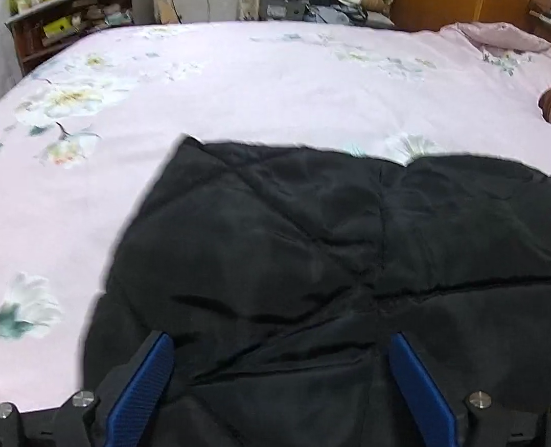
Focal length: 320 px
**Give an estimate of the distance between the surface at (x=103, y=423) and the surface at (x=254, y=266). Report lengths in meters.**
0.086 m

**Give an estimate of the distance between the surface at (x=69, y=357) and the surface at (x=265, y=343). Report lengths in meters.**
0.145 m

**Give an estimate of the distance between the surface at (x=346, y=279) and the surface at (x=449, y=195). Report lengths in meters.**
0.087 m

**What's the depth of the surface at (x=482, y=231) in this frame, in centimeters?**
13.8 cm

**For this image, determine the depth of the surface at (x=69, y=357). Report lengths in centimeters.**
16.0 cm

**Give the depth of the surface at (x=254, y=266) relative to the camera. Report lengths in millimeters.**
130 mm

